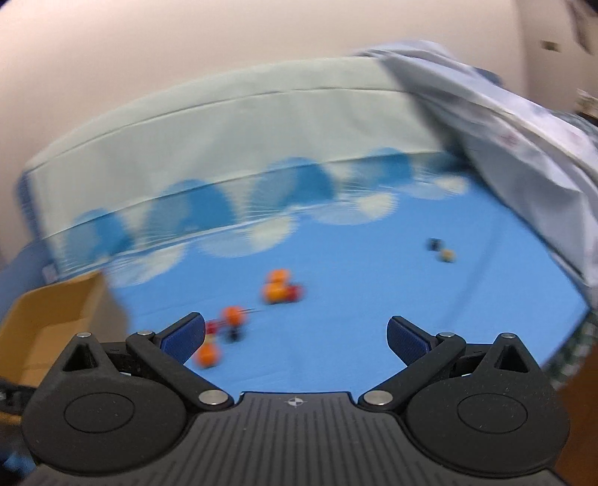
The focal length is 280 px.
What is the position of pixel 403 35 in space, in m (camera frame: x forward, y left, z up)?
(0.764, -0.401, 0.807)

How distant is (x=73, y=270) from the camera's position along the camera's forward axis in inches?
24.99

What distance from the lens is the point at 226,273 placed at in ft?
1.94

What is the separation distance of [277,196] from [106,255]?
0.52 meters

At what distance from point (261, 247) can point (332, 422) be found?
0.61 metres

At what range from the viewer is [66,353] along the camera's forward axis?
0.06 meters

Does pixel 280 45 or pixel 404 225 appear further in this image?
pixel 280 45

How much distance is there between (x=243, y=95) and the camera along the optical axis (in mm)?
647

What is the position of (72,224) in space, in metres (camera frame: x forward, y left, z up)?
(0.605, 0.636, 0.075)

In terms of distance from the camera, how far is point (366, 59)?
69.5 cm

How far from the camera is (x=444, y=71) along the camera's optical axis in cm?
64.2

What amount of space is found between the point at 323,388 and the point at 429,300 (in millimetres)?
235

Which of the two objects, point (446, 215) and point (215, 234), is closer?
point (446, 215)

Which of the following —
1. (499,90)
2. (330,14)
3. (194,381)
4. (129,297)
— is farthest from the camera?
(330,14)

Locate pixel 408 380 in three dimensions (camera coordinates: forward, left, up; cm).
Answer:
(6.3, -2.9, -3.4)

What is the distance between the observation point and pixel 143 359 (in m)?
0.07

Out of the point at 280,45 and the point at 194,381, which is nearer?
the point at 194,381

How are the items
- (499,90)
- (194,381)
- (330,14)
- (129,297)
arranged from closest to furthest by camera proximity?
1. (194,381)
2. (129,297)
3. (499,90)
4. (330,14)

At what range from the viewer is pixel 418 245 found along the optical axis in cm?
56.5

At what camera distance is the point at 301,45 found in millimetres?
720

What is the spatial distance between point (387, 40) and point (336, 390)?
1.07m

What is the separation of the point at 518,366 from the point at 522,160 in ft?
2.42

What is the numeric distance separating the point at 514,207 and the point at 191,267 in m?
0.87
